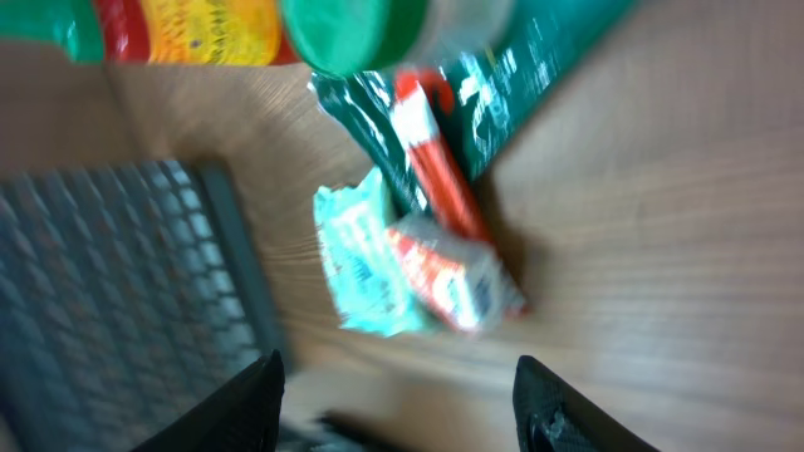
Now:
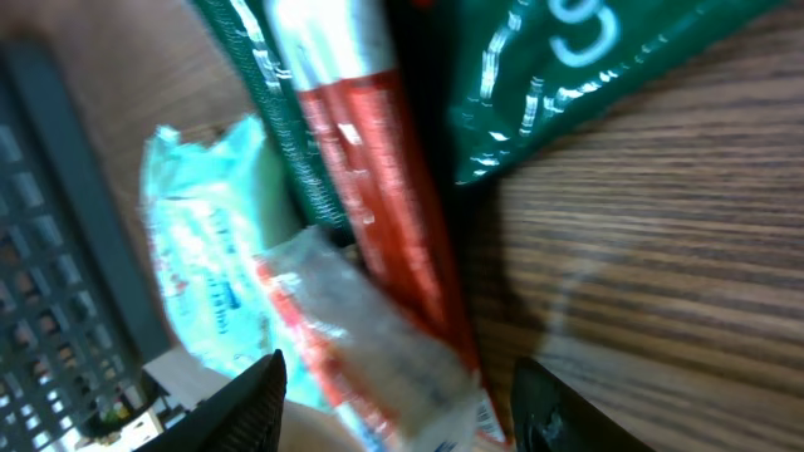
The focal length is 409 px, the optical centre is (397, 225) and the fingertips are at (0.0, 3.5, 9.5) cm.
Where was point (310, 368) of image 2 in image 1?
[418, 273]
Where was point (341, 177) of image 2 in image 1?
[424, 182]
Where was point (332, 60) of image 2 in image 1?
[416, 134]
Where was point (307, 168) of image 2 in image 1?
[404, 187]
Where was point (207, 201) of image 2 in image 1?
[354, 214]
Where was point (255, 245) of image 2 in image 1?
[381, 229]
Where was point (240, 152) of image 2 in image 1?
[371, 185]
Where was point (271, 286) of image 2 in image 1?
[397, 238]
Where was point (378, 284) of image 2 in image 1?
[446, 227]
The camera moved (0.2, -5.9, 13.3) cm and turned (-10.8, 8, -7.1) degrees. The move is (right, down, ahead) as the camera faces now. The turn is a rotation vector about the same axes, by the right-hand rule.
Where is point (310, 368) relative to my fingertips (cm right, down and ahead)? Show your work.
In image 1: (418, 273)
Lens distortion: small
Without the rotation = (418, 273) rotated by (10.8, -8, 7.1) degrees = (359, 194)
Shift in y = 194 - 368 = -174 px
Pixels from centre = 194 - 225 = -31 px
Depth = (focal length × move down - pixels from centre × move ahead) / shift = (409 × (-5.9) - (-31) × 13.3) / (-174) = (-2413.1 - (-412.3)) / (-174) = -2000.8 / (-174) = 11.5 cm
Right of the camera = (x - centre x) × depth / focal length = (310 - 397) × 11.5 / 409 = -2.4 cm
Down from the camera = (y - centre y) × depth / focal length = (368 - 225) × 11.5 / 409 = 4.0 cm
From the fingertips = (right, down, depth) - fingertips = (-2.4, 4.0, 11.5) - (0.0, 3.5, 9.5) = (-2.4, 0.5, 2.0) cm
Between the fingers? no
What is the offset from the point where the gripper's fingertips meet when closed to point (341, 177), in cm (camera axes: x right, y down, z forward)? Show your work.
In image 1: (424, 182)
Lens distortion: small
Without the rotation = (424, 182) rotated by (10.8, -8, 7.1) degrees = (377, 102)
Shift in y = 102 - 177 = -75 px
Pixels from centre = 102 - 225 = -123 px
Depth = (focal length × move down - pixels from centre × move ahead) / shift = (409 × (-5.9) - (-123) × 13.3) / (-75) = (-2413.1 - (-1635.9)) / (-75) = -777.2 / (-75) = 10.4 cm
Right of the camera = (x - centre x) × depth / focal length = (341 - 397) × 10.4 / 409 = -1.4 cm
Down from the camera = (y - centre y) × depth / focal length = (177 - 225) × 10.4 / 409 = -1.2 cm
From the fingertips = (right, down, depth) - fingertips = (-1.4, -1.2, 10.4) - (0.0, 3.5, 9.5) = (-1.4, -4.7, 0.9) cm
Between the fingers? no
